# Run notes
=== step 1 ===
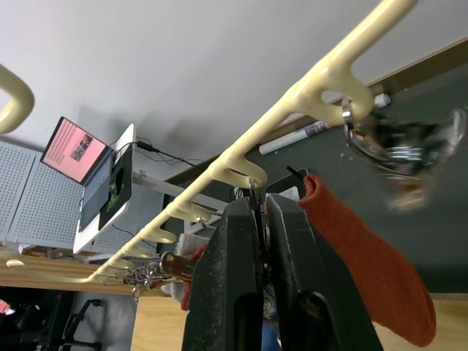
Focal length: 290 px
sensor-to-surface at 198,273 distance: 6.8 centimetres
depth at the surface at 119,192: 95.6 centimetres
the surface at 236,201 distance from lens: 8.9 centimetres
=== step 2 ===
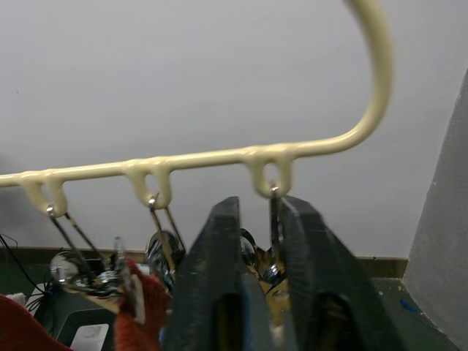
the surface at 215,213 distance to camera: 8.8 centimetres
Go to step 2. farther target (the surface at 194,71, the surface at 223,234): the surface at 194,71
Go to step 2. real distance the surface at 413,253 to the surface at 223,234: 98.7 centimetres
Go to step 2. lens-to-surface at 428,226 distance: 78.0 centimetres
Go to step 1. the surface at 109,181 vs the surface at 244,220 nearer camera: the surface at 244,220
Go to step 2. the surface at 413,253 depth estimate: 86.5 centimetres
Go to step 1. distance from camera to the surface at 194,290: 6.5 centimetres
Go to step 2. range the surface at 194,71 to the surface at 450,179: 66.5 centimetres
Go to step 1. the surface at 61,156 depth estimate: 112.9 centimetres
